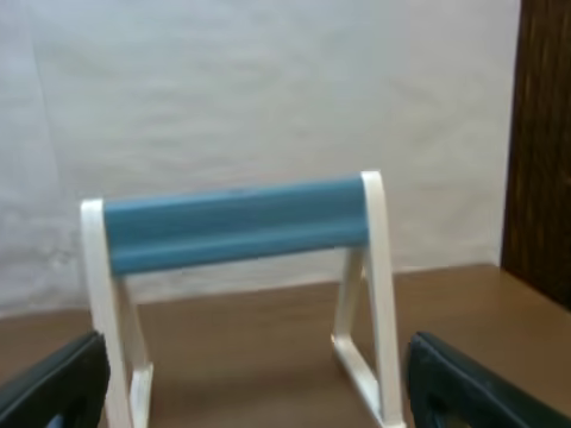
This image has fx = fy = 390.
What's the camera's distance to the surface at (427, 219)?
roughly 76.5 cm
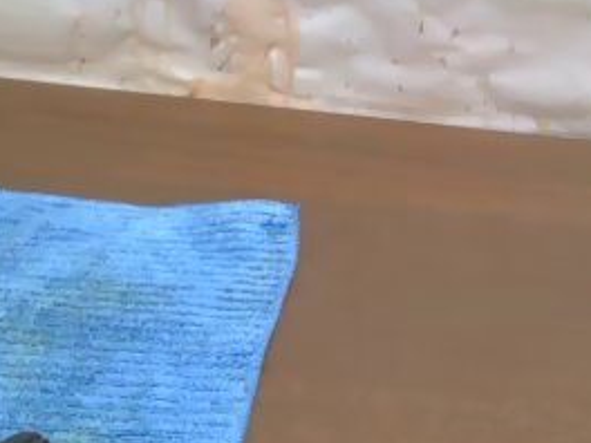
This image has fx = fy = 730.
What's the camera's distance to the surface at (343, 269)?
roughly 42.0 cm
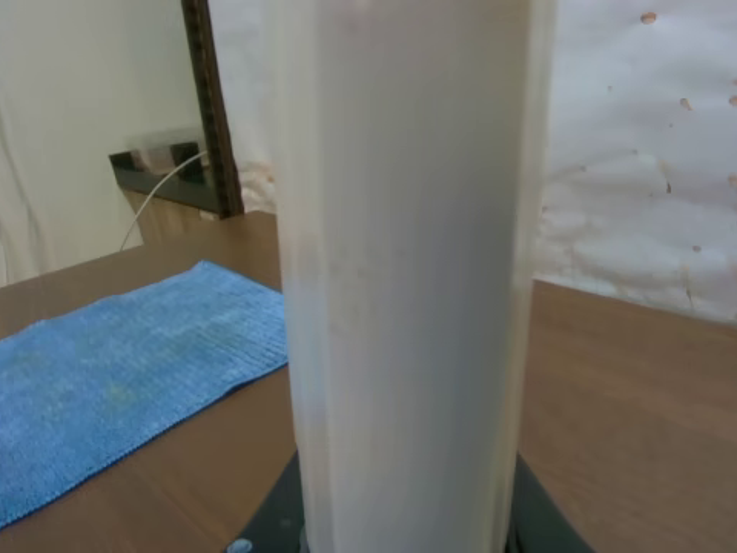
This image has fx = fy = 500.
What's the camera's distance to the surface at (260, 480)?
roughly 32.2 cm
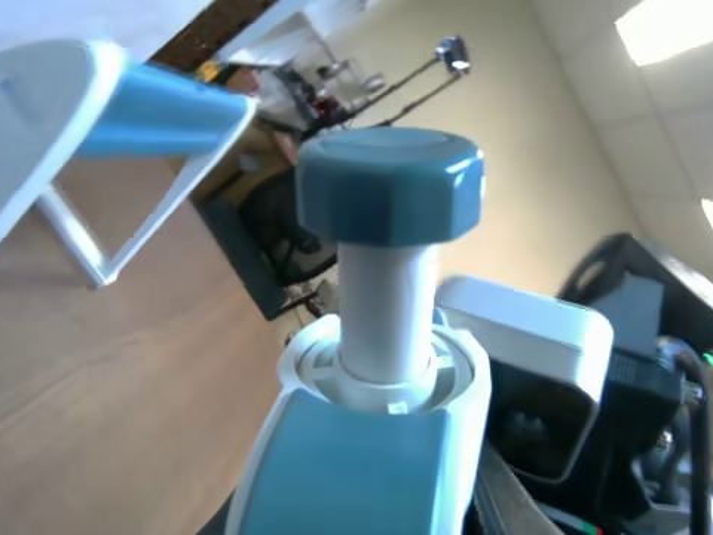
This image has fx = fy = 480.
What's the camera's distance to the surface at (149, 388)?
roughly 57.0 cm
